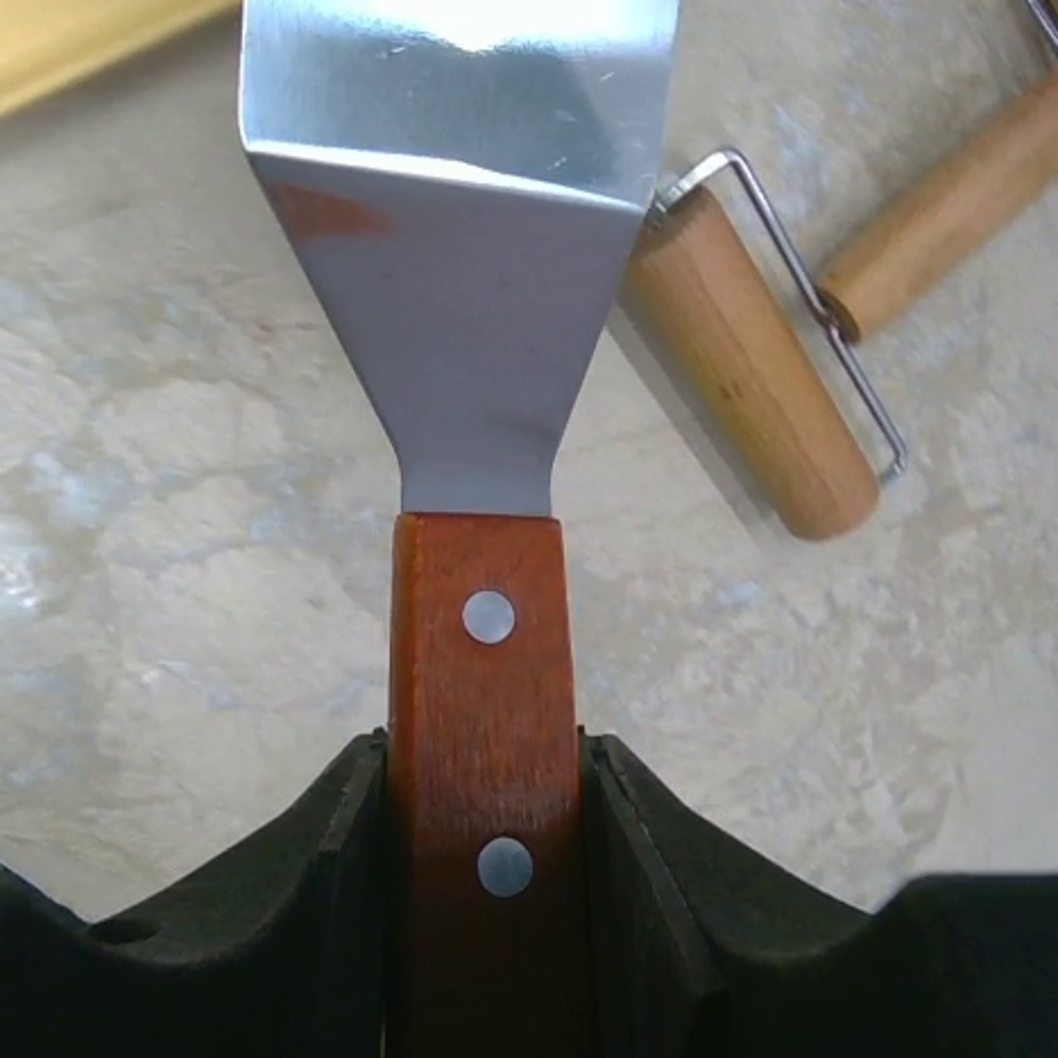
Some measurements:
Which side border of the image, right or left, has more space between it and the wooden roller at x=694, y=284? Left
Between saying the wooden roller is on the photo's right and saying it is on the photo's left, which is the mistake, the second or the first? The second
